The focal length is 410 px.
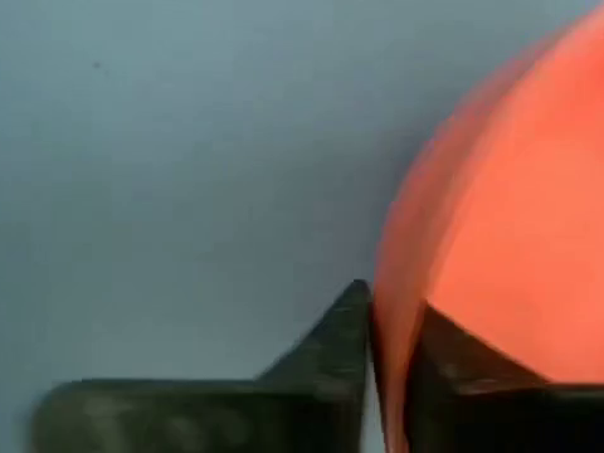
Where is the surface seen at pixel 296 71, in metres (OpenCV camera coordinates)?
(-0.001, -0.048, 0.126)

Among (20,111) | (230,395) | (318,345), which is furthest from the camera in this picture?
(20,111)

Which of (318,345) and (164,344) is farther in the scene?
(164,344)

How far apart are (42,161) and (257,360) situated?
90 mm

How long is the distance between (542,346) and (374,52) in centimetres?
11.4

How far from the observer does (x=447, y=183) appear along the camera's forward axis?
80mm

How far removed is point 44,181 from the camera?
12.0 cm

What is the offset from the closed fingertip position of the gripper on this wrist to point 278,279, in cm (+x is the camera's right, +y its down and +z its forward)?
(-2.8, -0.1, 3.3)

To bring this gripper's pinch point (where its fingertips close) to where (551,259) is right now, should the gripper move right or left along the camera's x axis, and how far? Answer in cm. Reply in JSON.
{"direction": "right", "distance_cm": 6.2}

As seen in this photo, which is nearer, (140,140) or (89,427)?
(89,427)

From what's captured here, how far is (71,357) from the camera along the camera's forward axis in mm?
133

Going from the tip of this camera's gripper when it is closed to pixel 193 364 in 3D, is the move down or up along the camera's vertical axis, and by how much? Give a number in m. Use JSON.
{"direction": "down", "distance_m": 0.028}

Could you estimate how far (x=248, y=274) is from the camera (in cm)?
13.8

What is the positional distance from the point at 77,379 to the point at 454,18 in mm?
170

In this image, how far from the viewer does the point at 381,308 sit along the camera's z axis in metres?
0.086

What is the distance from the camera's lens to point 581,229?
0.409 ft

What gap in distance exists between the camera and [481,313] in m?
0.127

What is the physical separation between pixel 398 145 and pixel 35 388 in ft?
0.459

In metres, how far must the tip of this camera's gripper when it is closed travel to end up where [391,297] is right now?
0.020

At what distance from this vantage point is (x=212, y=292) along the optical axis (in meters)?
0.137

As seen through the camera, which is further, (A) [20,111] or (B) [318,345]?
(A) [20,111]

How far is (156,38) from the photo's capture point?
117 mm

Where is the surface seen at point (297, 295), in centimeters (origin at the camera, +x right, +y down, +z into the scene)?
(-0.1, 2.4, 14.3)

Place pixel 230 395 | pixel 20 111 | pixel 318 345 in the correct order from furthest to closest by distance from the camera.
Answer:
pixel 20 111
pixel 318 345
pixel 230 395

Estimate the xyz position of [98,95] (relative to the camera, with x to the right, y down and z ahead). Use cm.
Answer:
(-5.6, -3.7, 11.8)

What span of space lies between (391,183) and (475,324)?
5.5 cm

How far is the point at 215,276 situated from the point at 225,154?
4.0 cm
